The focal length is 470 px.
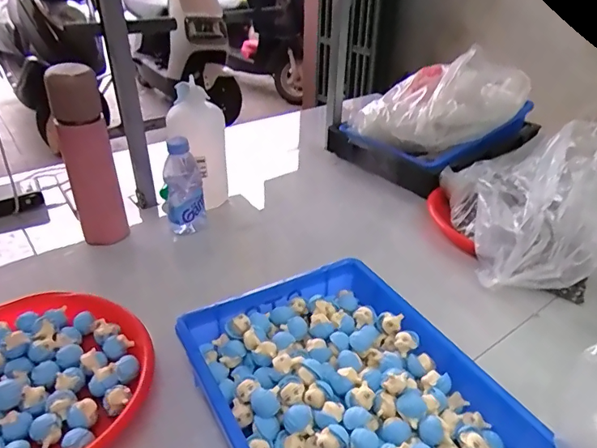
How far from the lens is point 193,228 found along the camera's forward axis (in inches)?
29.60

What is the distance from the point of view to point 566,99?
1788 mm

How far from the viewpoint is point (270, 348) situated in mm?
488

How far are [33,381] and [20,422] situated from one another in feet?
0.163

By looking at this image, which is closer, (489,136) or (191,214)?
(191,214)

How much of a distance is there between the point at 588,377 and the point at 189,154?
560 mm

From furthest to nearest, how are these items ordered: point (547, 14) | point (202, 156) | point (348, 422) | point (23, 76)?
point (23, 76) > point (547, 14) > point (202, 156) > point (348, 422)

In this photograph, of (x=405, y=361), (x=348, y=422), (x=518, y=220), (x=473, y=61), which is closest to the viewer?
(x=348, y=422)

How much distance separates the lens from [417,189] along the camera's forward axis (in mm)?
825

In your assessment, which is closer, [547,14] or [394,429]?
[394,429]

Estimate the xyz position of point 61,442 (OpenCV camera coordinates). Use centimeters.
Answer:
(-21.6, 19.9, 42.4)

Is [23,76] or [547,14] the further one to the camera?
[23,76]

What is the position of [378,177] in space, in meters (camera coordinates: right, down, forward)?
(0.150, -0.087, 0.873)

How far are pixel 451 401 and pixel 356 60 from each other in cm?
215.7

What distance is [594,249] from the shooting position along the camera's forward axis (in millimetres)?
560

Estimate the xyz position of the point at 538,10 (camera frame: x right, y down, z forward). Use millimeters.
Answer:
(895, -798, 1736)

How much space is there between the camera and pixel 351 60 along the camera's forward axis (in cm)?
235.0

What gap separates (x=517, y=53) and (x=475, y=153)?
1193 millimetres

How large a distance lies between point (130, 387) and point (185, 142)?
13.44 inches

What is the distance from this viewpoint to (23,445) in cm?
41.5

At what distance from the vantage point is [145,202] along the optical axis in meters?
0.793

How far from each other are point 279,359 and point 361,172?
504mm

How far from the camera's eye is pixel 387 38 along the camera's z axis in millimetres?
2274
